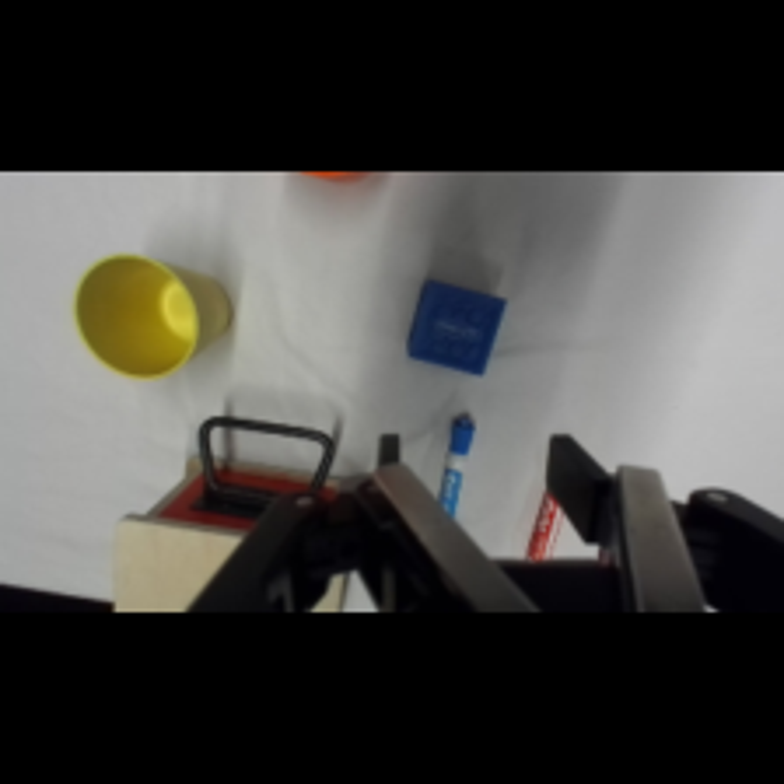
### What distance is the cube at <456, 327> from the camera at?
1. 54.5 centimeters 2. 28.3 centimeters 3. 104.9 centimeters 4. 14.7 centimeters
2

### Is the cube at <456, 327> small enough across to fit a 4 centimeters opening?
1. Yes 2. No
2

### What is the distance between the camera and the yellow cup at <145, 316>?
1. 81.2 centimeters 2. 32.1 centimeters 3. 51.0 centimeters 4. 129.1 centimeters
2

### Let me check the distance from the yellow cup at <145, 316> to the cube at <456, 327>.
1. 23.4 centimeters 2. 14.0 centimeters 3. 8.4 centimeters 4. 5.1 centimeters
1

